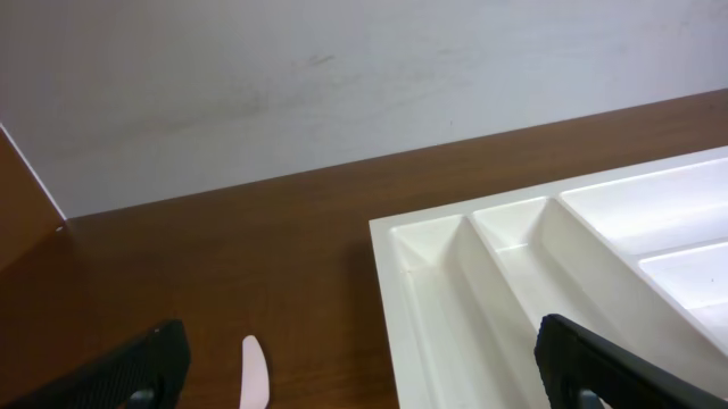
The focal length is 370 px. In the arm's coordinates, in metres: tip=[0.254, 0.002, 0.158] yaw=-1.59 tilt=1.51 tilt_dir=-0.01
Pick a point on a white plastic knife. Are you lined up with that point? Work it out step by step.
White plastic knife: pixel (255, 373)
Spot straight below the gripper: below the picture
Offset right in the picture ≈ -0.120 m
Offset up in the picture ≈ 0.122 m
Picture right, in the arm's axes = (cos(yaw), sin(yaw)) = (cos(-1.59), sin(-1.59)) = (-0.019, -1.000)
Picture up, in the arm's axes = (-sin(yaw), cos(yaw)) = (1.000, -0.019)
Move = offset right × picture right + offset up × picture up = -0.120 × (-0.019, -1.000) + 0.122 × (1.000, -0.019) = (0.124, 0.118) m
Target = tip + move = (0.254, 0.002) + (0.124, 0.118) = (0.378, 0.120) m
Length of the move = √(0.124² + 0.118²) = 0.171 m
Lined up (within 0.02 m)? 0.171 ≥ 0.02, so no
